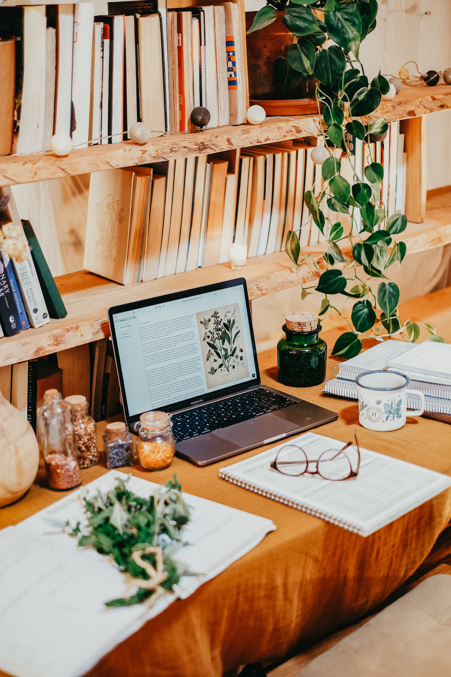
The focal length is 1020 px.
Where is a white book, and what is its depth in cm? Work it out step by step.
Location: (96, 84)
Edges: (93, 143), (97, 22)
Span in the image = √((97 - 93)² + (143 - 22)²) = 121 px
Real span ≈ 19.8 cm
Depth = focal length · real span / span in the image = 1020 · 19.8 / 121 = 166.9 cm
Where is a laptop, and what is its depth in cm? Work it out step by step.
Location: (203, 373)
Edges: (122, 304), (282, 438)
Span in the image = √((282 - 122)² + (438 - 304)²) = 209 px
Real span ≈ 36.8 cm
Depth = focal length · real span / span in the image = 1020 · 36.8 / 209 = 179.6 cm
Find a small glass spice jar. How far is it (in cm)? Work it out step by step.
Location: (59, 441)
Edges: (50, 390), (65, 490)
Span in the image = √((65 - 50)² + (490 - 390)²) = 101 px
Real span ≈ 15.7 cm
Depth = focal length · real span / span in the image = 1020 · 15.7 / 101 = 158.6 cm
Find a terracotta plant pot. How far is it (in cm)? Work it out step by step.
Location: (264, 68)
Edges: (253, 11), (289, 114)
Span in the image = √((289 - 253)² + (114 - 11)²) = 109 px
Real span ≈ 20.6 cm
Depth = focal length · real span / span in the image = 1020 · 20.6 / 109 = 192.8 cm
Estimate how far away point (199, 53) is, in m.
1.760
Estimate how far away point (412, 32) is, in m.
2.473
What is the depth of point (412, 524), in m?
1.622
